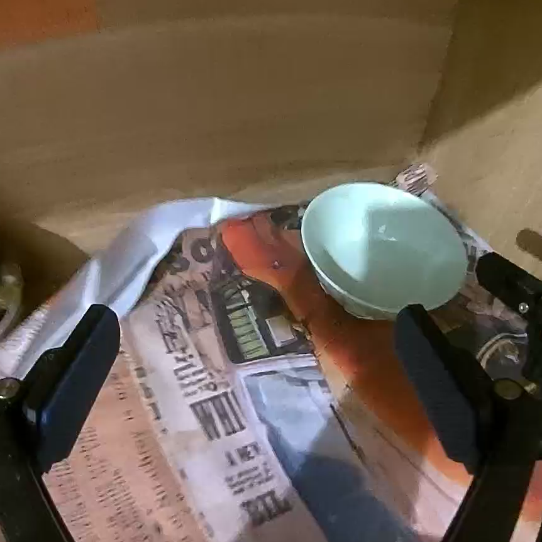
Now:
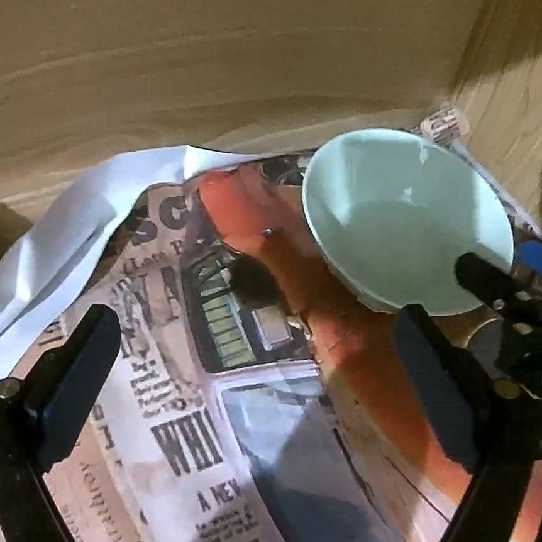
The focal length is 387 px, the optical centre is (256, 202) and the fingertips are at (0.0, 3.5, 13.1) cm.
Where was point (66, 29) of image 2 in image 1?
[130, 108]
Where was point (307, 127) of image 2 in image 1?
[306, 183]
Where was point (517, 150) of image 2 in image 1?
[474, 191]
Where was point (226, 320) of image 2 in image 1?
[246, 326]
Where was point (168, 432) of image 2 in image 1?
[203, 407]
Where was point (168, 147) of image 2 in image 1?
[200, 198]
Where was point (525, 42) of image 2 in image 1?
[474, 104]
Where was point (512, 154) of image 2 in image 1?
[471, 195]
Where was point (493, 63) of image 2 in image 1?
[451, 123]
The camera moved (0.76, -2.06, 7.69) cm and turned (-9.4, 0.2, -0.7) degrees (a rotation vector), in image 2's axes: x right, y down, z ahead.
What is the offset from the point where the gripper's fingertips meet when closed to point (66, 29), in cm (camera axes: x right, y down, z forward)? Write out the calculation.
In image 1: (130, 108)
Lens distortion: too large to triangulate
Depth by eye ≈ 15.9 cm
Right of the camera ≈ -9.3 cm
Down from the camera ≈ -8.5 cm
From the fingertips = (right, down, depth) - fingertips = (-9.3, -8.5, 15.9) - (0.0, 3.5, 13.1) = (-9.3, -12.0, 2.8) cm
If I closed now, would that point be between the fingertips? no
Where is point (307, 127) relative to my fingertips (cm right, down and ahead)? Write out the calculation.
In image 1: (306, 183)
Lens distortion: small
Without the rotation = (306, 183) rotated by (9.4, -0.2, 0.7) degrees = (306, 119)
Disparity in y = 119 - 127 = -8 px, too small to triangulate
Depth by eye ≈ 27.6 cm
Right of the camera ≈ 3.7 cm
Down from the camera ≈ -5.5 cm
From the fingertips = (right, down, depth) - fingertips = (3.7, -5.5, 27.6) - (0.0, 3.5, 13.1) = (3.7, -9.0, 14.5) cm
If I closed now, would that point be between the fingertips? no
